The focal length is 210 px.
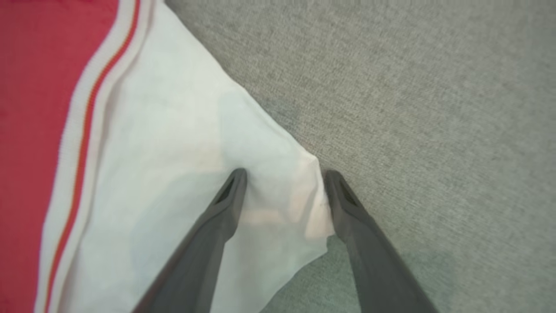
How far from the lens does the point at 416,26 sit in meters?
0.088

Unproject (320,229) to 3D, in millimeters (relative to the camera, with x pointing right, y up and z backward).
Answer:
(19, -33, -94)

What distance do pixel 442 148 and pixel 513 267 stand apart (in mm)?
81

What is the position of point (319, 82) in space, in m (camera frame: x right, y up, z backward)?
(0.017, 0.030, -0.087)

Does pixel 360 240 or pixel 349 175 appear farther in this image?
pixel 349 175

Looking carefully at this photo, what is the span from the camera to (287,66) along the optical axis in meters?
0.086

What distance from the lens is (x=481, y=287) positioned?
105 millimetres

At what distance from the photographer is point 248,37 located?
0.084 metres

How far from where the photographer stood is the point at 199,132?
0.084 metres

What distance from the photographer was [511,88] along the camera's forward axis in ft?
0.308

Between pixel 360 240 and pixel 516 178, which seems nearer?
pixel 360 240

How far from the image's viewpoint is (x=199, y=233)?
2.74 inches

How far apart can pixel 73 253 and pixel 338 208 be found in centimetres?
11.6

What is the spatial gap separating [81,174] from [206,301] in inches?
2.87

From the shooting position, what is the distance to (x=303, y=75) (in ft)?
0.284

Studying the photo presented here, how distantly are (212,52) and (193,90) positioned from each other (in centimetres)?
1.7

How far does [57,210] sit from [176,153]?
58 mm

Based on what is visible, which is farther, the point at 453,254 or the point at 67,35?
the point at 453,254

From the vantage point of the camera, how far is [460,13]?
3.53 inches

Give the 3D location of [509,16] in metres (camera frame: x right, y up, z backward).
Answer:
(0.108, 0.065, -0.092)
